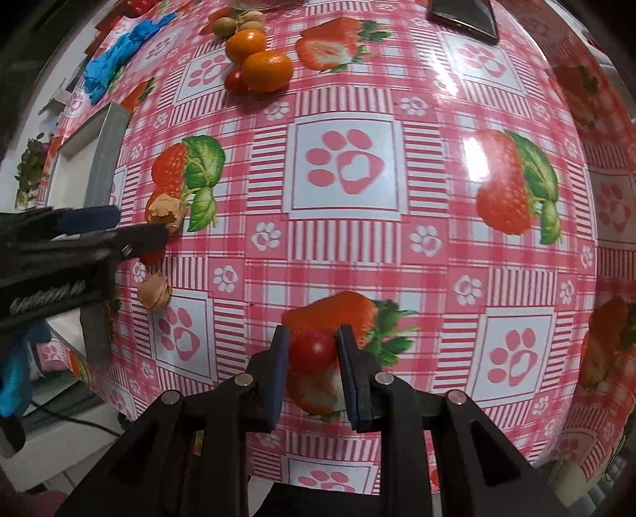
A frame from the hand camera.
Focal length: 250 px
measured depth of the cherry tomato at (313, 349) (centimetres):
11.1
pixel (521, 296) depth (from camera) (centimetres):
11.9
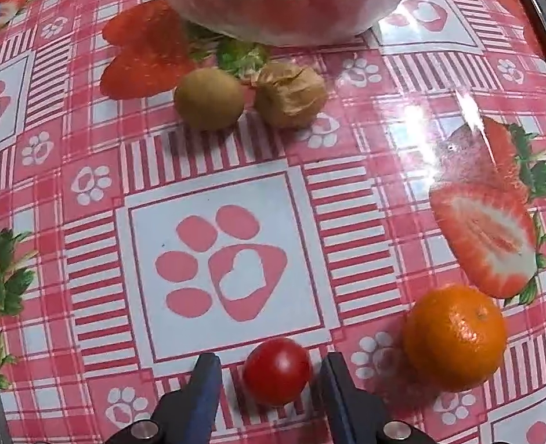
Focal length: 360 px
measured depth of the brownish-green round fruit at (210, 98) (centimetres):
13.6
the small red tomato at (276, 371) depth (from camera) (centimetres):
11.2
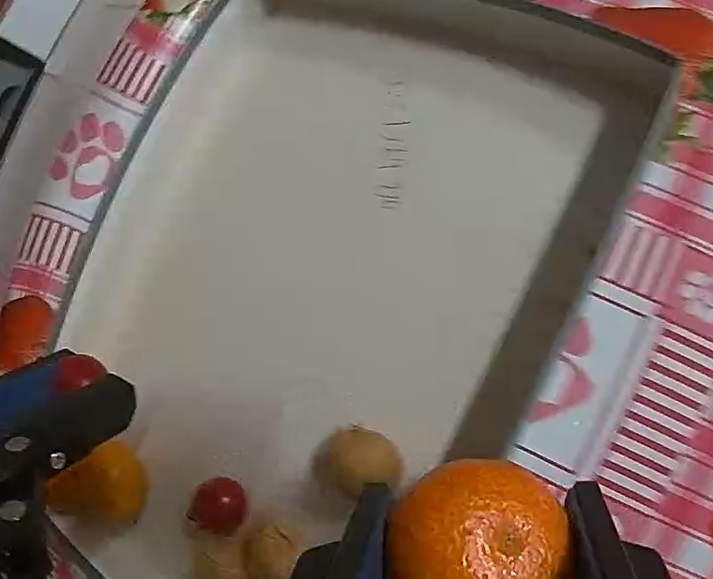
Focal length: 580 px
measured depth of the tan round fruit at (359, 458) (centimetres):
19.4
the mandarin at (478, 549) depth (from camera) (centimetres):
8.9
